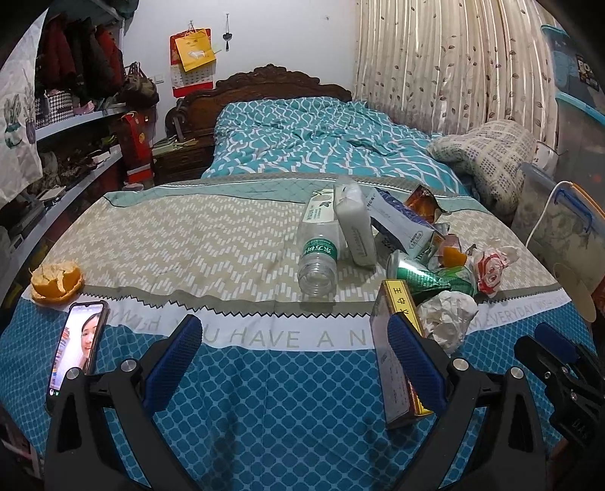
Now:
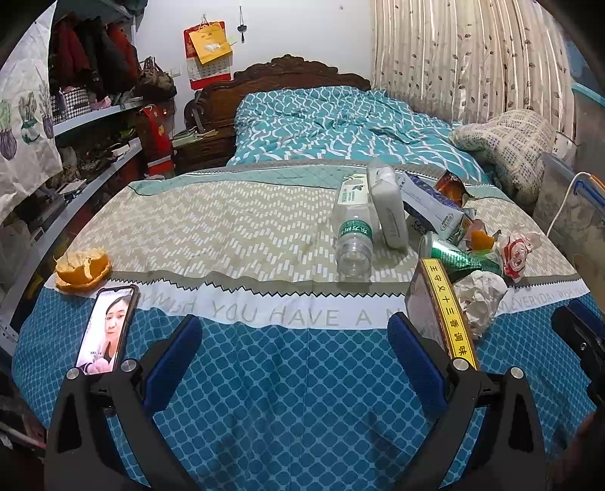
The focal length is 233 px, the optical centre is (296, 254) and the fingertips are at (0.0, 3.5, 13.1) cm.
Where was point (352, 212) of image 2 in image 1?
[317, 230]
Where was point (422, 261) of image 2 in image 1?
[385, 283]
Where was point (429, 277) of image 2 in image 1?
[392, 300]
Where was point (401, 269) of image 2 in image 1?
[367, 288]
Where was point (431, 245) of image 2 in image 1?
[397, 265]
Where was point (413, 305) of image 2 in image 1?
[378, 327]
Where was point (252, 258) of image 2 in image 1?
[216, 276]
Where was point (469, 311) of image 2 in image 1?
[436, 333]
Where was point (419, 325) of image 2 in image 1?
[383, 347]
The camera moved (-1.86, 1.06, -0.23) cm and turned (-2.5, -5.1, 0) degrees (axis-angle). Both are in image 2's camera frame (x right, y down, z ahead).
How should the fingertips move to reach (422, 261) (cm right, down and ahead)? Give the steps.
Match in image 1: (385, 283)
Lens distortion: too large to triangulate
Estimated depth ≈ 18.9 cm
Right of the camera ≈ 11.4 cm
Down from the camera ≈ 0.7 cm
From the fingertips = (right, down, depth) − fingertips = (11.4, 0.7, 18.9) − (0.0, 3.5, 13.1) = (11.4, -2.8, 5.8) cm
Between the fingers? no
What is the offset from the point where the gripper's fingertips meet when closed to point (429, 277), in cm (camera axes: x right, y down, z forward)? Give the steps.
Match in image 1: (392, 300)
Lens distortion: too large to triangulate
Estimated depth ≈ 17.4 cm
Right of the camera ≈ 11.4 cm
Down from the camera ≈ 2.0 cm
From the fingertips = (right, down, depth) − fingertips = (11.4, 2.0, 17.4) − (0.0, 3.5, 13.1) = (11.4, -1.5, 4.3) cm
Between the fingers? no
